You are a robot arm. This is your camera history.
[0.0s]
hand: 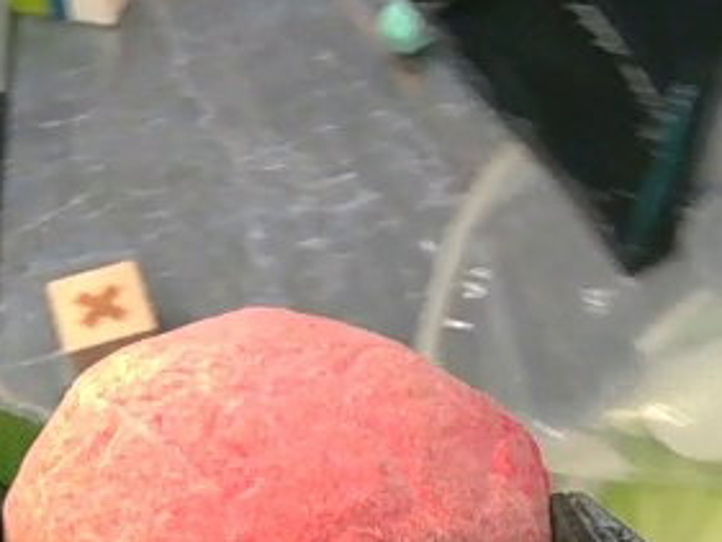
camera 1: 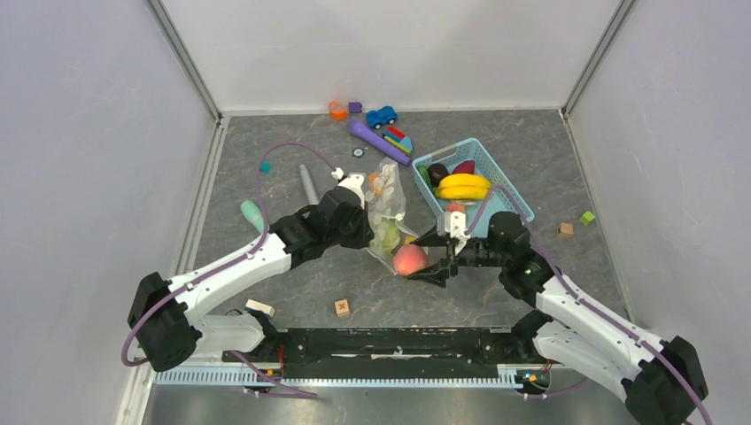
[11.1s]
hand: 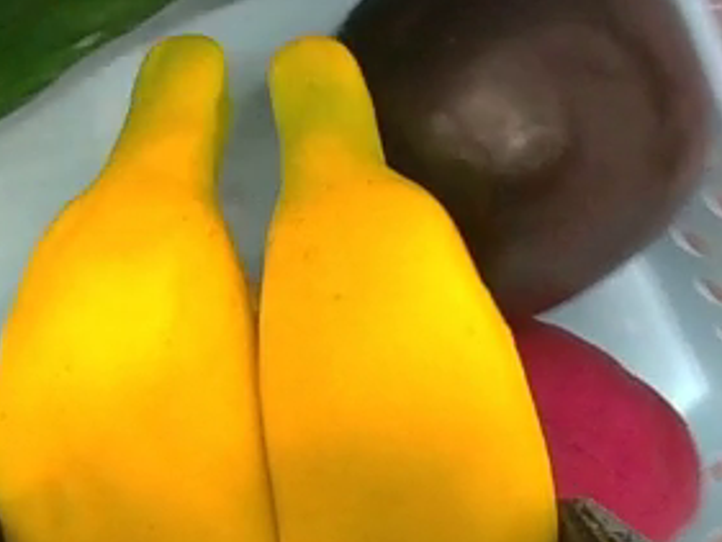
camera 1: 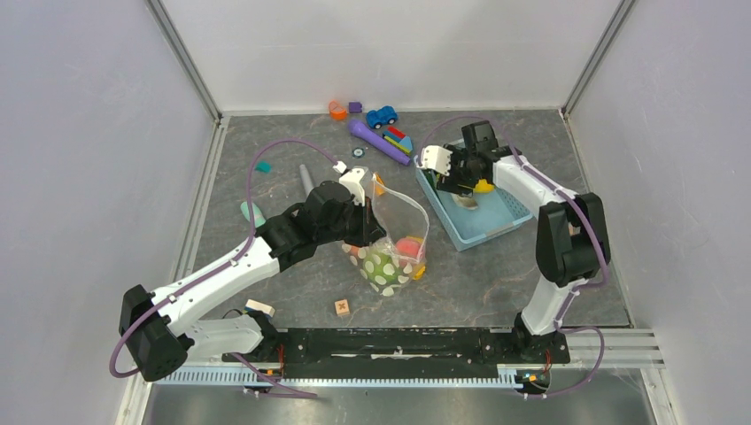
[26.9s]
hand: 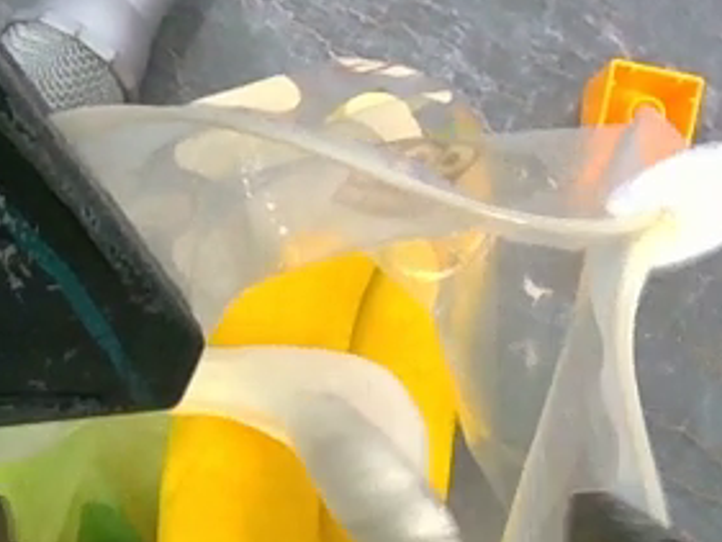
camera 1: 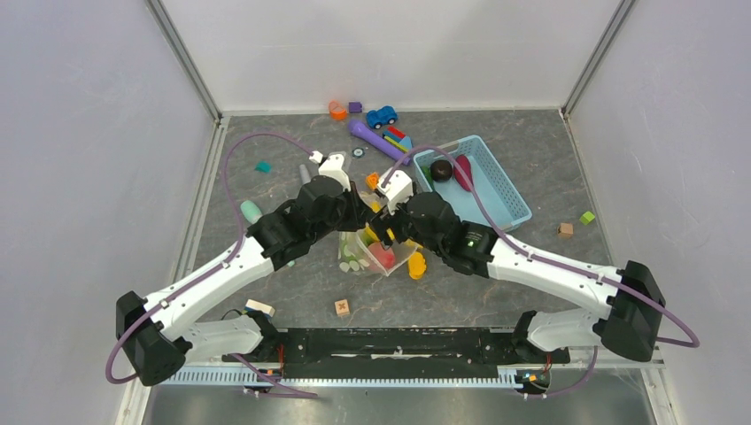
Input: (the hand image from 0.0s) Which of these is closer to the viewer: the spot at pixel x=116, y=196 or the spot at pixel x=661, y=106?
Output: the spot at pixel x=661, y=106
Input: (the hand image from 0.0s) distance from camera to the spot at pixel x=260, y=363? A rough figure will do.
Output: 13cm
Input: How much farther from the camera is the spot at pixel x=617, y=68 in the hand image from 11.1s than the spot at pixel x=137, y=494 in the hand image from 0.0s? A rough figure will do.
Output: 5cm
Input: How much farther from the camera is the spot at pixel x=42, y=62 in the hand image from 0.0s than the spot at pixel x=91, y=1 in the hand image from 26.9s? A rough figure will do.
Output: 11cm
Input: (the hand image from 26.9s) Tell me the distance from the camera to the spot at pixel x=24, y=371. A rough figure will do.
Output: 12cm
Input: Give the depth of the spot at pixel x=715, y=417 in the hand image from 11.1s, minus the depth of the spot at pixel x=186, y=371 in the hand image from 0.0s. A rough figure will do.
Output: 15cm
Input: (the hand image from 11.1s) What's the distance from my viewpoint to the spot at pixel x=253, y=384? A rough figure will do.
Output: 13cm
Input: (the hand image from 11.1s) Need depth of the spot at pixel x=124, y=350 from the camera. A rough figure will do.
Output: 12cm
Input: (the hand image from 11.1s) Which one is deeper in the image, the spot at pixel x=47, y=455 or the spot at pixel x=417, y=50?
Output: the spot at pixel x=417, y=50
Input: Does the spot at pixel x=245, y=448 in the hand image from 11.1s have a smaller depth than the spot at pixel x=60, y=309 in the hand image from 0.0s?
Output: yes
